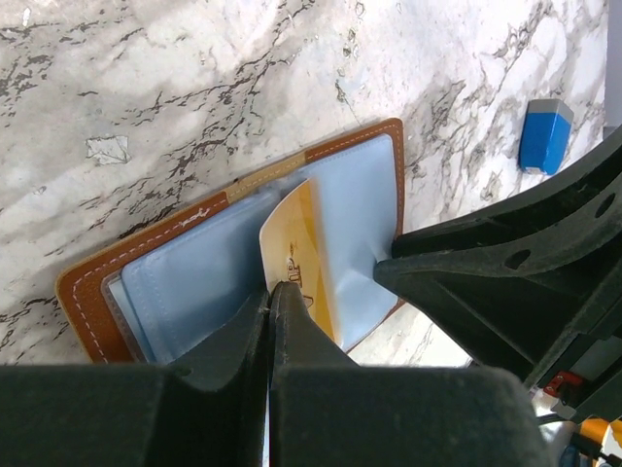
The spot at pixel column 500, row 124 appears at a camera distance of 296 millimetres.
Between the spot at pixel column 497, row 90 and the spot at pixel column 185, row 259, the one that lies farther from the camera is the spot at pixel column 497, row 90.
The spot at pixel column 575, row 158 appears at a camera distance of 446 millimetres.
